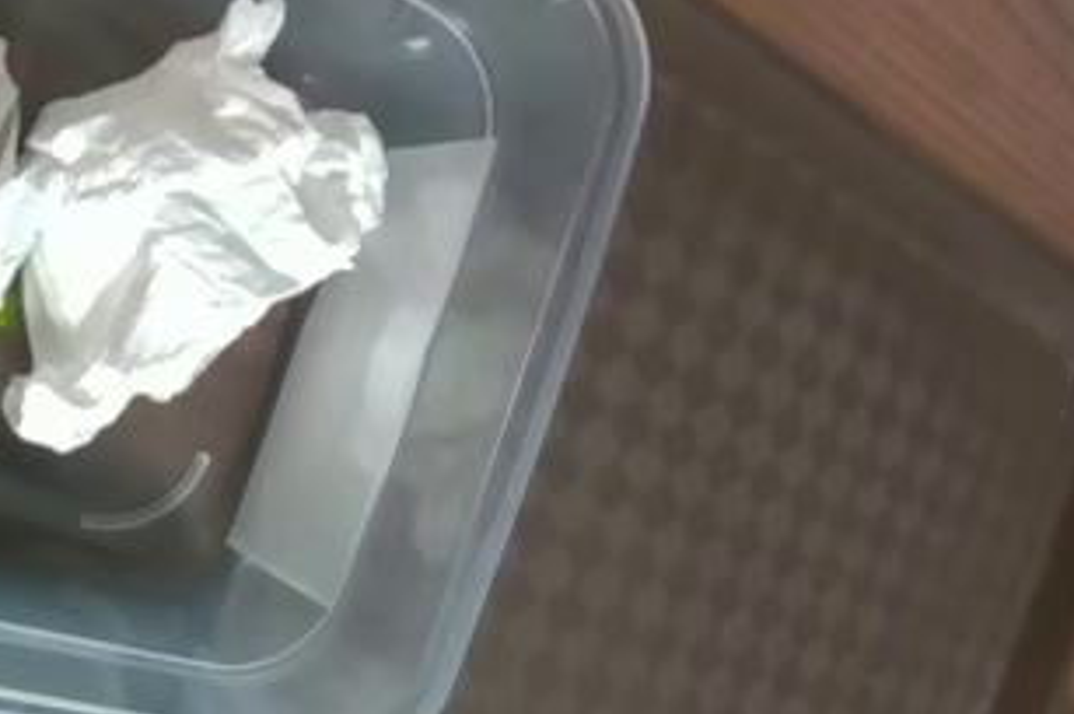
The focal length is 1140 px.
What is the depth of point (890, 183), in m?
0.332
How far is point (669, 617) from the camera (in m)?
0.324
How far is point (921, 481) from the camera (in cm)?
36.3
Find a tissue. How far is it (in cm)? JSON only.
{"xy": [211, 190], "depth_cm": 18.5}
